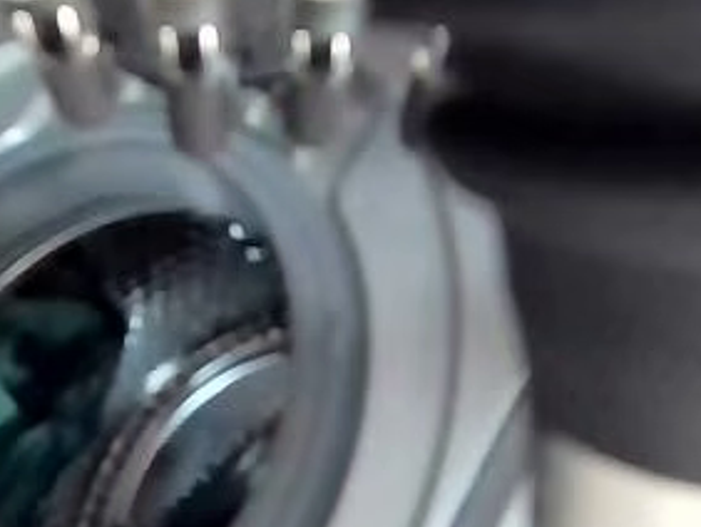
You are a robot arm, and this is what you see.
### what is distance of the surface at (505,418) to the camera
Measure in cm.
25.6 centimeters

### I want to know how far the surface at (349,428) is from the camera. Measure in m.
0.282 meters

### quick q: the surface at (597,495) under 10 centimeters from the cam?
yes

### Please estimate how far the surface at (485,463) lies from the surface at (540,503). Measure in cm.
18.0 centimeters

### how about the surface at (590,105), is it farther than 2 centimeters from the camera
yes

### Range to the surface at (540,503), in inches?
3.0 inches

